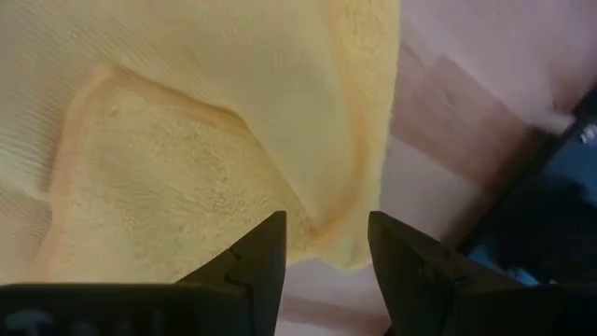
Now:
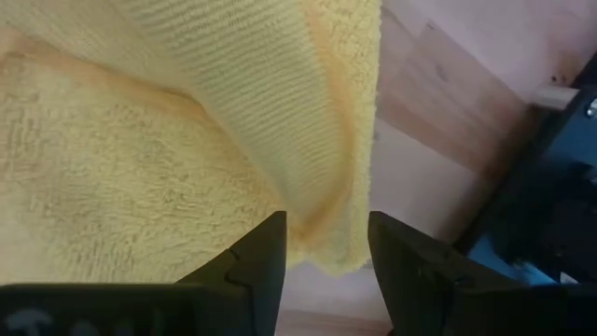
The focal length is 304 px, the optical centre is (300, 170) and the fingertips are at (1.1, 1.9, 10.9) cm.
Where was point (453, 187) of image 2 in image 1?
[456, 198]
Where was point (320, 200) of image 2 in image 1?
[335, 202]
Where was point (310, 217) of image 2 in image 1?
[325, 217]
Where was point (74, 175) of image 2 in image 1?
[137, 172]
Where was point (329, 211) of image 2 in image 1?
[342, 213]
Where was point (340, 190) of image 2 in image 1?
[352, 195]
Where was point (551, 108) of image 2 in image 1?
[550, 133]
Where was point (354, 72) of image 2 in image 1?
[373, 99]
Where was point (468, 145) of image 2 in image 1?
[472, 161]
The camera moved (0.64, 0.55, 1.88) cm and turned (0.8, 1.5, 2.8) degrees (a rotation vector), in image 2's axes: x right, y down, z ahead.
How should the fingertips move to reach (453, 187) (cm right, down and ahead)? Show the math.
Match in image 1: (456, 198)
Lens distortion: small
Corrected for the turn = (456, 198) rotated by (-0.8, -1.5, -2.8) degrees = (448, 195)
Disparity in y = 195 - 187 = 8 px, too small to triangulate
Depth by eye: about 16.3 cm
Right of the camera = (x - centre x) * depth / focal length = (453 - 300) * 16.3 / 304 = 8.2 cm
Down from the camera = (y - centre y) * depth / focal length = (187 - 170) * 16.3 / 304 = 0.9 cm
From the fingertips = (right, down, depth) - fingertips = (8.2, 0.9, 16.3) - (1.1, 1.9, 10.9) = (7.1, -1.0, 5.4) cm
Between the fingers? no
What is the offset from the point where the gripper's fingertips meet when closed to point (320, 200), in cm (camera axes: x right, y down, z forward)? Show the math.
Match in image 1: (335, 202)
Lens distortion: small
Corrected for the turn = (335, 202) rotated by (-0.8, -1.5, -2.8) degrees = (329, 205)
Disparity in x = 329 - 320 = 9 px, too small to triangulate
Depth by eye: about 11.7 cm
Right of the camera = (x - centre x) * depth / focal length = (320 - 300) * 11.7 / 304 = 0.8 cm
Down from the camera = (y - centre y) * depth / focal length = (200 - 170) * 11.7 / 304 = 1.2 cm
From the fingertips = (right, down, depth) - fingertips = (0.8, 1.2, 11.7) - (1.1, 1.9, 10.9) = (-0.3, -0.7, 0.8) cm
Between the fingers? maybe
